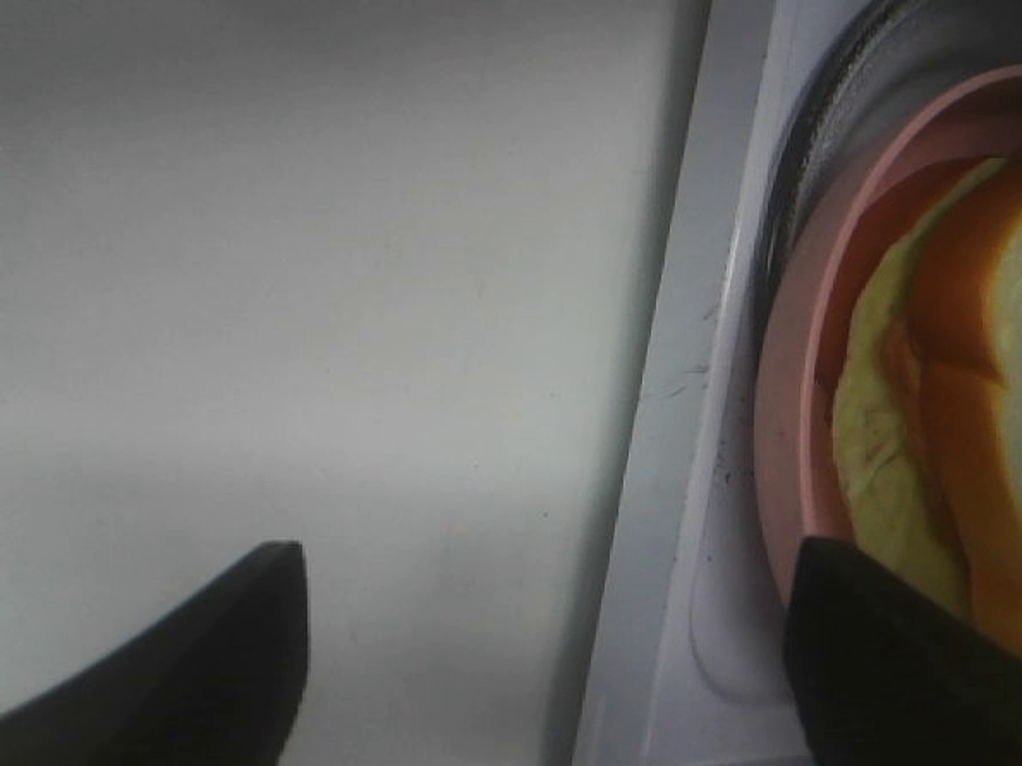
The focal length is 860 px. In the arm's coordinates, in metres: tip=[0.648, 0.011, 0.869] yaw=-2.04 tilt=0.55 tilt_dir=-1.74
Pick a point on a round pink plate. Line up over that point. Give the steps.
Round pink plate: at (787, 395)
Spot straight below the gripper: (306, 417)
Error right in the picture ≈ 0.095 m
Error up in the picture ≈ 0.010 m
Picture right, in the arm's axes = (cos(yaw), sin(yaw)) = (cos(-2.04), sin(-2.04)) = (-0.452, -0.892)
Picture up, in the arm's axes = (-sin(yaw), cos(yaw)) = (0.892, -0.452)
Move = error right × picture right + error up × picture up = 0.095 × (-0.452, -0.892) + 0.010 × (0.892, -0.452) = (-0.034, -0.089) m
Goal = tip + move = (0.648, 0.011) + (-0.034, -0.089) = (0.614, -0.078) m
Distance to move = √((-0.034)² + (-0.089)²) = 0.095 m
Lined up before the move (within 0.02 m)? 0.095 ≥ 0.02, so no
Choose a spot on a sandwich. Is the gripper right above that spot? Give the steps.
Sandwich: at (979, 395)
Spot straight below the gripper: (306, 417)
Error right in the picture ≈ 0.140 m
Error up in the picture ≈ 0.008 m
Picture right, in the arm's axes = (cos(yaw), sin(yaw)) = (cos(-2.04), sin(-2.04)) = (-0.452, -0.892)
Picture up, in the arm's axes = (-sin(yaw), cos(yaw)) = (0.892, -0.452)
Move = error right × picture right + error up × picture up = 0.140 × (-0.452, -0.892) + 0.008 × (0.892, -0.452) = (-0.056, -0.128) m
Goal = tip + move = (0.648, 0.011) + (-0.056, -0.128) = (0.592, -0.117) m
Distance to move = √((-0.056)² + (-0.128)²) = 0.140 m
Lined up (within 0.02 m)? 0.140 ≥ 0.02, so no
